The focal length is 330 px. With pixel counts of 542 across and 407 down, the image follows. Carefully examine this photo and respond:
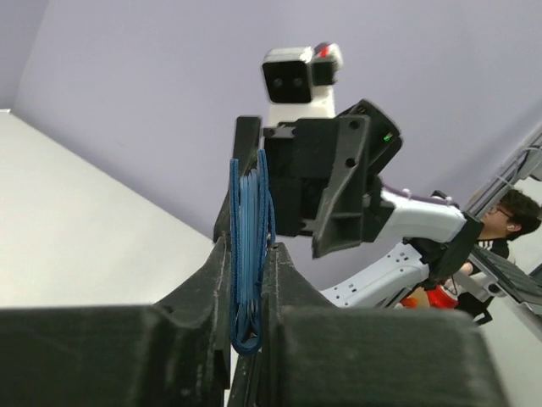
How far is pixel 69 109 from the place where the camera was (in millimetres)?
781

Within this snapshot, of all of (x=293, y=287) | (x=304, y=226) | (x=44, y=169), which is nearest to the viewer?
(x=293, y=287)

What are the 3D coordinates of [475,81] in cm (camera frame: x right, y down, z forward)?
(42.7, -26.5, 69.2)

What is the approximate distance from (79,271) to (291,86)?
453 mm

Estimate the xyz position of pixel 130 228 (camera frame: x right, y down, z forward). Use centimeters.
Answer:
(-29.6, 4.3, 68.6)

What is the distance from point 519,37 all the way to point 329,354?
2.854ft

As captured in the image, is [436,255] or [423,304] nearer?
[436,255]

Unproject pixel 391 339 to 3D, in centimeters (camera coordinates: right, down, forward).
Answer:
(1.1, 1.3, 3.1)

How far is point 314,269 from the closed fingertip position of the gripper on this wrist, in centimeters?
75.6

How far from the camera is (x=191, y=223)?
0.847 metres

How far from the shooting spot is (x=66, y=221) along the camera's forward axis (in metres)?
0.593

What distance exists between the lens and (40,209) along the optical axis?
0.581 metres

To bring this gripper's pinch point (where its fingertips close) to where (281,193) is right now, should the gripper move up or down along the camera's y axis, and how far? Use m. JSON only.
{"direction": "up", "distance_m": 0.031}

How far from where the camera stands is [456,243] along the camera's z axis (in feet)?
1.683

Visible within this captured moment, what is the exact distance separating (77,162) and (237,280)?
811 mm

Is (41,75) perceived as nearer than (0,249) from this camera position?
No

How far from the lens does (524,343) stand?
2.274 meters

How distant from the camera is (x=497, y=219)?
145.4cm

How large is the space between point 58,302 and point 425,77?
78.3cm

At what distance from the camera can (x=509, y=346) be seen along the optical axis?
2.344 metres

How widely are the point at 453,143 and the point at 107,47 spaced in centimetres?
80.1

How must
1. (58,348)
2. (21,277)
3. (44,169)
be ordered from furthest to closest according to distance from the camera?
1. (44,169)
2. (21,277)
3. (58,348)

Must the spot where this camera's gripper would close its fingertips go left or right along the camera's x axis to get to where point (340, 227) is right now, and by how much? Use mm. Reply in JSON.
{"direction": "right", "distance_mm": 57}

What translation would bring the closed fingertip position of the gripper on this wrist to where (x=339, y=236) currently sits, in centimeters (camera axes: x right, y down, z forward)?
(5.6, 0.3, 10.0)

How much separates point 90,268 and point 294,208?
16.71 inches

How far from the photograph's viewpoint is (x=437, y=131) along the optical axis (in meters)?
0.731

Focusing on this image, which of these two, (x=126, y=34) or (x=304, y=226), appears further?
(x=126, y=34)
